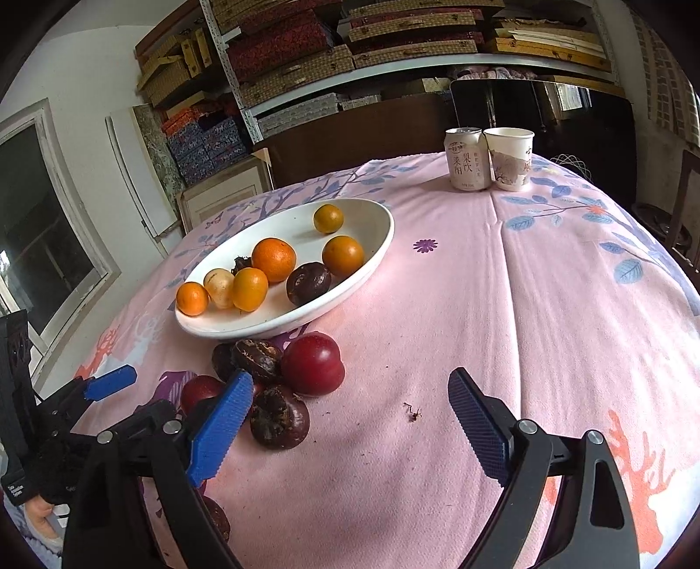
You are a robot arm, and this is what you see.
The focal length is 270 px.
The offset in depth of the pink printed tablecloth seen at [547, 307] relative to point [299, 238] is -18.9 centimetres.
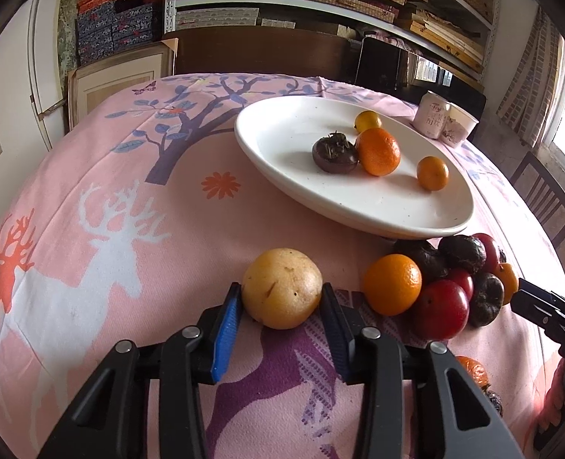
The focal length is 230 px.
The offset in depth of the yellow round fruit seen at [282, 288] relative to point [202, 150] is -11.3 centimetres.
